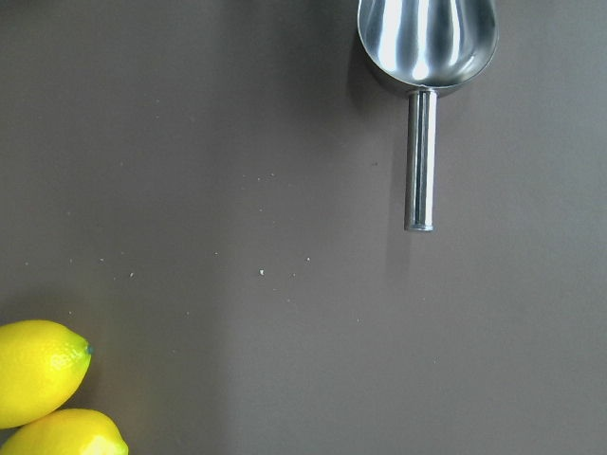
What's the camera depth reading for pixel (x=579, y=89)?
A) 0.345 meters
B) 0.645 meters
A
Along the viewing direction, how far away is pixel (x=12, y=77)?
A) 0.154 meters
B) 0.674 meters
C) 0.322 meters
C
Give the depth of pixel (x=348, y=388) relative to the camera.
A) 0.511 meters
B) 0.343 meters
B
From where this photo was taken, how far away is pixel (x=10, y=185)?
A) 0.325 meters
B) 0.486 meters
A
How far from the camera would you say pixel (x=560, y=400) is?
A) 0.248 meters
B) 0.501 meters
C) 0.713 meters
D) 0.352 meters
D
